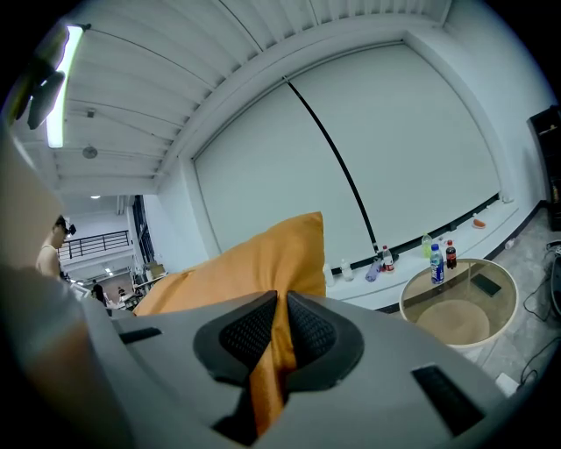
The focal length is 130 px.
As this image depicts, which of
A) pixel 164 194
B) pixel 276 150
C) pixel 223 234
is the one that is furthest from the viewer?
pixel 164 194

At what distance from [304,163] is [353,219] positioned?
65.5cm

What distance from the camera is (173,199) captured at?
70.62 inches

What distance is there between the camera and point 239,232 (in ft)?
4.95

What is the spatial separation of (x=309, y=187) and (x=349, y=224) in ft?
1.53

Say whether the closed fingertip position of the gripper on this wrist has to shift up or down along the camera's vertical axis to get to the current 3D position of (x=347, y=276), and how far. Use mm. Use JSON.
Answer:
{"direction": "down", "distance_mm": 369}

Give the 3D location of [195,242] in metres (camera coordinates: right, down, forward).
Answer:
(-1.208, 0.224, 1.639)

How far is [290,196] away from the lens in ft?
3.98

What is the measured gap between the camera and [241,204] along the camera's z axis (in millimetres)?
1456

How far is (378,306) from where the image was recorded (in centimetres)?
82.3

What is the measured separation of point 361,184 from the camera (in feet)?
3.12

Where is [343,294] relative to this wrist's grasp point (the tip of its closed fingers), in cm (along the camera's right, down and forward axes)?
(49.6, 48.7, 82.2)

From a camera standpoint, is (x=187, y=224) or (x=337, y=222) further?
(x=187, y=224)

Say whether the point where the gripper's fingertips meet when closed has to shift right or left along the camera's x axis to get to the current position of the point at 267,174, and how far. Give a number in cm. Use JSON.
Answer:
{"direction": "left", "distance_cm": 13.5}

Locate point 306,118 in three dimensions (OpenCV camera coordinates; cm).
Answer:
(23.6, -103.6, 105.2)

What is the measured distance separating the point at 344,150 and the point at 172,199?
2.53 m

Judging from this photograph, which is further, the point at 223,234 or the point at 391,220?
the point at 223,234

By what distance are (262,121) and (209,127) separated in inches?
32.01

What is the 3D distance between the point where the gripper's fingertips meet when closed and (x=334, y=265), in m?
1.16

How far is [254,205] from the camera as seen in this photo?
1.38m

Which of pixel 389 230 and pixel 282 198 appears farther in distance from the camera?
pixel 282 198

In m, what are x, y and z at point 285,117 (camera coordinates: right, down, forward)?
(0.036, -1.125, 1.129)

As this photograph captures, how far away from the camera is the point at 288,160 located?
1177 millimetres

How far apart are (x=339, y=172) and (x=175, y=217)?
2.38m

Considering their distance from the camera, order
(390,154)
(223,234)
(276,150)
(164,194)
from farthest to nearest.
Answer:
(164,194), (223,234), (276,150), (390,154)

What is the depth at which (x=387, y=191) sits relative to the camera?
0.87 metres

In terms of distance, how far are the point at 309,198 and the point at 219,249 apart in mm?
1354
